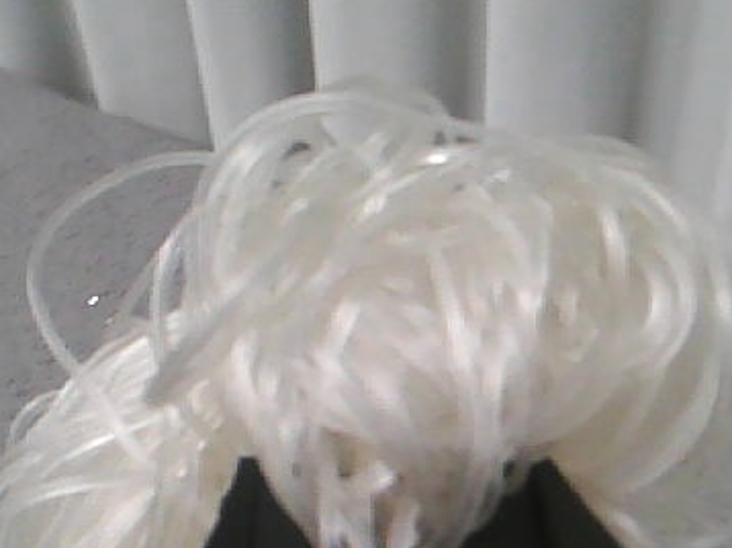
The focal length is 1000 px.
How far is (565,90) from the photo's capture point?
55.9 cm

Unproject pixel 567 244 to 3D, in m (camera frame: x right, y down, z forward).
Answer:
(0.025, -0.004, 0.123)

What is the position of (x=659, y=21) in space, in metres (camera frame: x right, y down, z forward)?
(0.155, -0.133, 0.530)

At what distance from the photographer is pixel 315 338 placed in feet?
0.353

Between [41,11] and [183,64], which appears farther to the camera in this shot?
[41,11]

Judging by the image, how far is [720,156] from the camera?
0.504 m

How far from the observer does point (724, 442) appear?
16.4 cm

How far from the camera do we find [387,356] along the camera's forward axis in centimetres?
10.5

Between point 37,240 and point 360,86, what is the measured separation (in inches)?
10.06

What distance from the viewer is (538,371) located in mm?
110

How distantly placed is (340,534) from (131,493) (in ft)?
0.182

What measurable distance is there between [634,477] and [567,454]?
12 millimetres

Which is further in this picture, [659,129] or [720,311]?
[659,129]

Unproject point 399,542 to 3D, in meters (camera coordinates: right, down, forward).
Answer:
(0.003, 0.025, 0.093)

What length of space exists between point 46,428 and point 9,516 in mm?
17

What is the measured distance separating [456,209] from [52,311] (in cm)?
57.3

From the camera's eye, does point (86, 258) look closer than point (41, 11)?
Yes

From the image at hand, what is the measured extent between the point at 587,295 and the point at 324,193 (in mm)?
34

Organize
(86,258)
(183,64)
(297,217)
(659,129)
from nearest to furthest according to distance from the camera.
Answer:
1. (297,217)
2. (659,129)
3. (86,258)
4. (183,64)

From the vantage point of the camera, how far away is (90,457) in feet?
0.486

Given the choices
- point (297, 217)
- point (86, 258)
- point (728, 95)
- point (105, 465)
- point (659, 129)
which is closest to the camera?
point (297, 217)

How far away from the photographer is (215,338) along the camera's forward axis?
11.8 cm

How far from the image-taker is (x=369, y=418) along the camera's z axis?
10.0 cm
